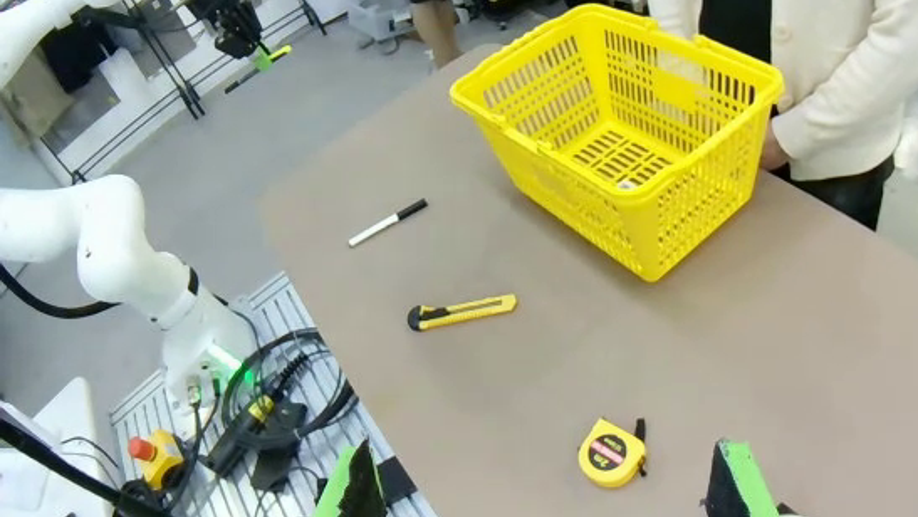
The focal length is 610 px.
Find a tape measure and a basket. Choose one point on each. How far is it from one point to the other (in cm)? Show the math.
Tape measure: at (610, 452), depth ≈ 57.5 cm
Basket: at (705, 183), depth ≈ 62.7 cm
Gap in the image plane ≈ 29.0 cm
Depth gap = 62.7 − 57.5 = 5.2 cm
Straight-line distance = √(gap in the image plane² + depth gap²) = √(29.0² + 5.2²) = 29.5 cm
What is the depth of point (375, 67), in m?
3.217
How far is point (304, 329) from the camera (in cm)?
101.1
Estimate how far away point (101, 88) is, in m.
3.295
